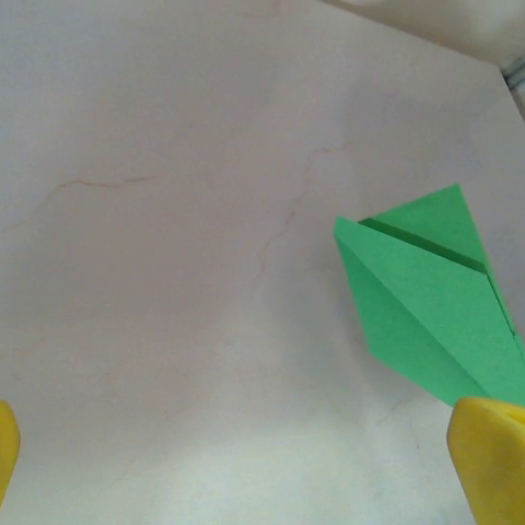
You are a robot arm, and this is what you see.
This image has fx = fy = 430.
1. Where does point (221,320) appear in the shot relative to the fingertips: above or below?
Point (221,320) appears above the fingertips in the shot.
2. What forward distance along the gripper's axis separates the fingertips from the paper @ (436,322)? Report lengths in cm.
16.4 cm from the fingertips.
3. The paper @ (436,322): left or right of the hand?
Right.
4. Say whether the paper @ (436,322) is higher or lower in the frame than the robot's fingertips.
In the frame, the paper @ (436,322) appears higher than the robot's fingertips.
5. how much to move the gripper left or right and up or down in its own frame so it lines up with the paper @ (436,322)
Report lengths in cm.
The gripper should go 13.4 cm right and 8.3 cm down.
